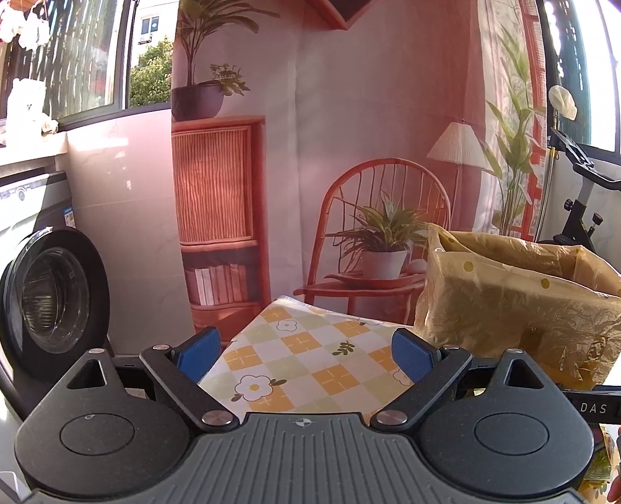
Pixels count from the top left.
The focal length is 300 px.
Quick one: depth of the box at x=519, y=310? Reply in plain English. The camera depth at the box at x=519, y=310 is 247 mm.
Need depth of the printed room backdrop at x=349, y=152 from the camera. Reply in plain English. The depth of the printed room backdrop at x=349, y=152 is 682 mm.
how far away is the washing machine at x=53, y=294 from the camera in this shot
Reply in plain English. The distance from the camera to the washing machine at x=53, y=294 comes out to 746 mm.
nearer the camera? point x=181, y=295 or point x=132, y=188
Reply in plain English. Of point x=181, y=295 and point x=132, y=188, the lower depth value goes to point x=132, y=188.
Find the distance between point x=518, y=150 and the camera. Reply in plain English. From the viewpoint of this photo, point x=518, y=150 is 797 mm away.
